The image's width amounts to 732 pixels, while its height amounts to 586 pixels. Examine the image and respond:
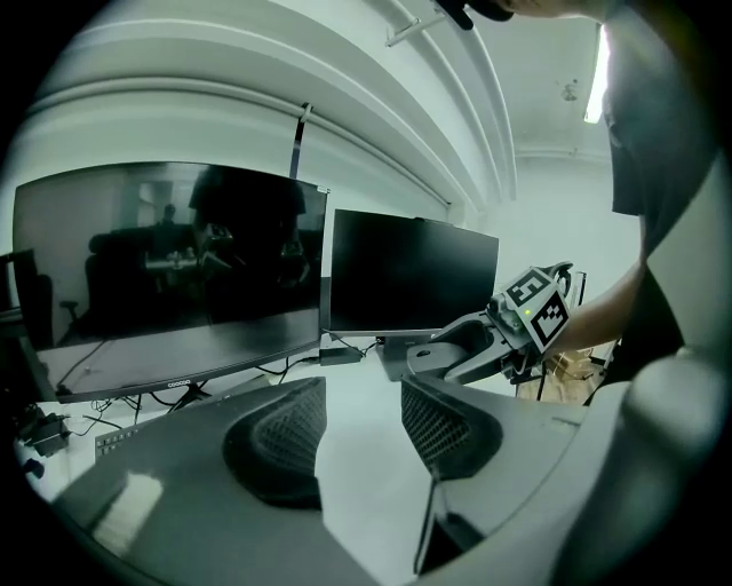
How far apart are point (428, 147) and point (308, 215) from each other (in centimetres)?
127.3

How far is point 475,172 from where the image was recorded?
1.485 m

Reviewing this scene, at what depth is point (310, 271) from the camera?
352 mm

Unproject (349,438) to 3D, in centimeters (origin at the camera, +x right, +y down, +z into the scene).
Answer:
(-3.1, 28.1, 27.1)

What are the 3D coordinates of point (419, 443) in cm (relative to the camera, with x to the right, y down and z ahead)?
(2.8, 7.9, 7.1)

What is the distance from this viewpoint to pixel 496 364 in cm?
17.6

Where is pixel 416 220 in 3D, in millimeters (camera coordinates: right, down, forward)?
(135, -189, 425)

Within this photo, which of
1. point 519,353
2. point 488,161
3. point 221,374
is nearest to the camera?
point 519,353

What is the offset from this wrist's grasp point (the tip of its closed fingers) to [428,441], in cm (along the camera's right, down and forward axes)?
(2.2, 1.7, -4.6)

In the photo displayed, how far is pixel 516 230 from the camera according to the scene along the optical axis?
6.595 ft

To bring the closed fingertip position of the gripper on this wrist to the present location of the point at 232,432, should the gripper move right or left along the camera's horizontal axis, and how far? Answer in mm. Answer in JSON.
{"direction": "left", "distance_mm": 51}

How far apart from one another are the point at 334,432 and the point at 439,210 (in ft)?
6.534

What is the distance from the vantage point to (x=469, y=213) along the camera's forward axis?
1.864 meters

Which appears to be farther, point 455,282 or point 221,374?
point 455,282

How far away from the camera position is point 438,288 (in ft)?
1.560

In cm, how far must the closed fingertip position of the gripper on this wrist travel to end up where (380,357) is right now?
47.3

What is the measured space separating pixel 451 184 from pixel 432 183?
0.174m

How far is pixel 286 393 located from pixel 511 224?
3.151 metres

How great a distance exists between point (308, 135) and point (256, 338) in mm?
892

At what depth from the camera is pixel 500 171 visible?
1250 millimetres

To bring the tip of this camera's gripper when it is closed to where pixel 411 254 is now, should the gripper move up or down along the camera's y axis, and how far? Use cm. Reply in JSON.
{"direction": "up", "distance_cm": 15.2}

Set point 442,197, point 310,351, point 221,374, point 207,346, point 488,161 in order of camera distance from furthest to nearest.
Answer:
1. point 442,197
2. point 488,161
3. point 310,351
4. point 221,374
5. point 207,346

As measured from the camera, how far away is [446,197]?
1592 mm

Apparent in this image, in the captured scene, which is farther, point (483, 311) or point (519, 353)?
point (483, 311)

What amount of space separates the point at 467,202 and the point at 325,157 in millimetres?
1776

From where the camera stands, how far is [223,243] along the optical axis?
0.222 meters

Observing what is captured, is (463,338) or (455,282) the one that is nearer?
(463,338)
